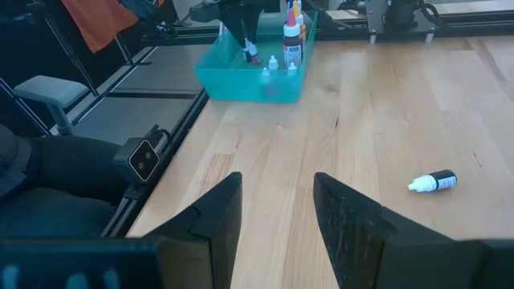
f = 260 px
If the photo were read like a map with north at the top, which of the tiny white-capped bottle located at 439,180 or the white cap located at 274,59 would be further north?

the white cap

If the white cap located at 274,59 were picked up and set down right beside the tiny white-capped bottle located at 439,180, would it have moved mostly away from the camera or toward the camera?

toward the camera

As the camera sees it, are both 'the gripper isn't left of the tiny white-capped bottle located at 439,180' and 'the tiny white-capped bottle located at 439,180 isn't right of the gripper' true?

no

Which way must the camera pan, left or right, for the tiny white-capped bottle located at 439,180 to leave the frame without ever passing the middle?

left

